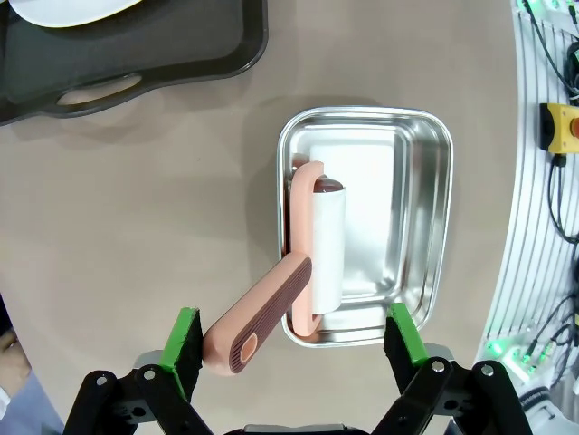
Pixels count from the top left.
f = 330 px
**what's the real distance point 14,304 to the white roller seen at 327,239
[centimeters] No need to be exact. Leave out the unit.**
38

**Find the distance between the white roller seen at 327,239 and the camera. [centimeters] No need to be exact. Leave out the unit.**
24

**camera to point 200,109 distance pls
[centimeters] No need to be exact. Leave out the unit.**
25

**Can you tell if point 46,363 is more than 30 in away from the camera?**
nope

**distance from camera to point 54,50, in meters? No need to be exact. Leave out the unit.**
0.21

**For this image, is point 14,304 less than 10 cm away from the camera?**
nope

